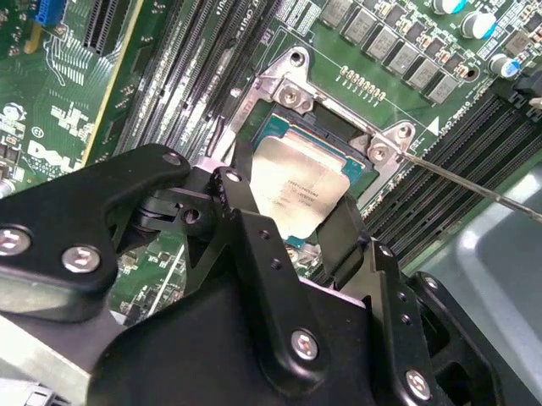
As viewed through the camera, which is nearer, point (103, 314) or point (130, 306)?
point (103, 314)

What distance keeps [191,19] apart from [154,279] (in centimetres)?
14.4

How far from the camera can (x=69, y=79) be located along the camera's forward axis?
0.14m

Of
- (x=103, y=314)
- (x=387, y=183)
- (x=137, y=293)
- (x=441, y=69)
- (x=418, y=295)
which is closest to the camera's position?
(x=103, y=314)

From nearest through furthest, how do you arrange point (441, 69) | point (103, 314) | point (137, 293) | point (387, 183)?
1. point (103, 314)
2. point (441, 69)
3. point (387, 183)
4. point (137, 293)

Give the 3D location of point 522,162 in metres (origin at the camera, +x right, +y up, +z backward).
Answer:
(0.114, 0.017, -0.150)

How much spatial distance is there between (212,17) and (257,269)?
0.10 metres

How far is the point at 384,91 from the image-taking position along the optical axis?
5.41 inches

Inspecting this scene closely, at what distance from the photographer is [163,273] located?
198 millimetres

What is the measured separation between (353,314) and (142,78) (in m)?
0.12

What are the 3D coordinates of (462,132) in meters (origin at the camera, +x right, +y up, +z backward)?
(0.082, 0.029, -0.142)

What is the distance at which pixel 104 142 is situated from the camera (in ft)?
0.42

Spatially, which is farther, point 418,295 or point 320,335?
point 418,295

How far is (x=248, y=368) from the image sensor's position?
0.198 feet

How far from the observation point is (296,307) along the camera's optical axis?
6.8 centimetres

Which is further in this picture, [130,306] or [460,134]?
[130,306]

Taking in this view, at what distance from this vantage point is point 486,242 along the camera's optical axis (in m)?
0.16

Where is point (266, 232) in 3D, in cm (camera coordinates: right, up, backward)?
(-0.1, -0.8, -8.7)

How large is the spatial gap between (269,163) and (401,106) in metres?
0.06

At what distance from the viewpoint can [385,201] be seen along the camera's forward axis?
0.17 meters

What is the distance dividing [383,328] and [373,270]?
0.03m

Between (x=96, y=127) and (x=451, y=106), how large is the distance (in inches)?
5.47

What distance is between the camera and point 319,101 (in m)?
0.13
